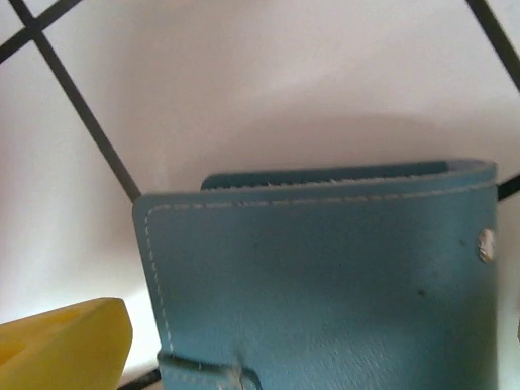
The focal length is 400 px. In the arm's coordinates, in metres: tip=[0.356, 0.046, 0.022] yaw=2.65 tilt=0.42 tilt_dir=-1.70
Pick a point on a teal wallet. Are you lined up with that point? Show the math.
Teal wallet: pixel (325, 277)
Spot straight below the gripper: (323, 317)
Gap right in the picture ≈ 0.001 m
Gap up in the picture ≈ 0.013 m
Picture right, in the arm's axes = (cos(yaw), sin(yaw)) = (cos(2.65), sin(2.65)) = (-0.882, 0.472)
Picture up, in the arm's axes = (-sin(yaw), cos(yaw)) = (-0.472, -0.882)
Move = gap right × picture right + gap up × picture up = 0.001 × (-0.882, 0.472) + 0.013 × (-0.472, -0.882) = (-0.007, -0.011) m
Target = tip + move = (0.356, 0.046) + (-0.007, -0.011) = (0.349, 0.035) m
Length of the move = √((-0.007)² + (-0.011)²) = 0.013 m
Lined up (within 0.02 m)? 0.013 < 0.02, so yes
